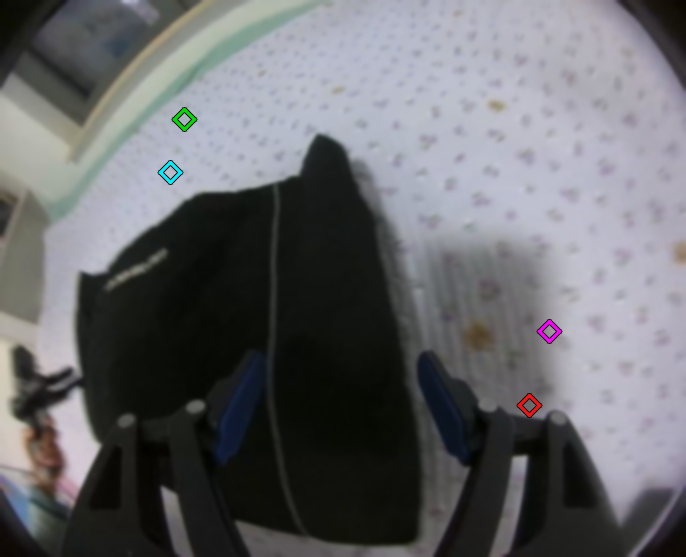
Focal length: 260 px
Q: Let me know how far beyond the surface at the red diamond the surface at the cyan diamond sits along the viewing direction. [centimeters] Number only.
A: 22.7
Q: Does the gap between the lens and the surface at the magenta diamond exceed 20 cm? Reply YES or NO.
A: NO
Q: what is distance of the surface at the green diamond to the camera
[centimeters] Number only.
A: 37.8
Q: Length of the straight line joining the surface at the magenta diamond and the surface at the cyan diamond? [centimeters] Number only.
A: 51.5
